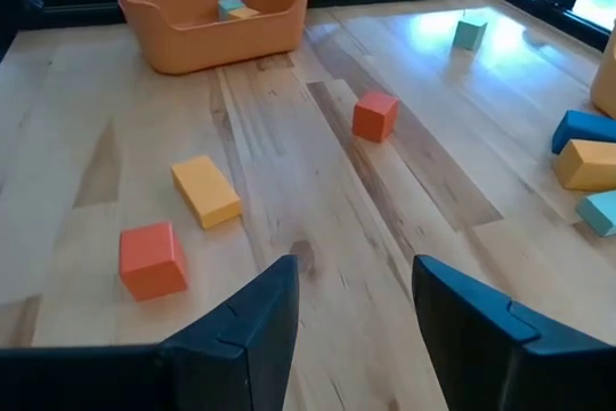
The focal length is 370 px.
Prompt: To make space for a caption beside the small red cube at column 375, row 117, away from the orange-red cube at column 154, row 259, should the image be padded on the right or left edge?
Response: right

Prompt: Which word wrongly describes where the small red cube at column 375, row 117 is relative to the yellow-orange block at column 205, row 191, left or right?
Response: left

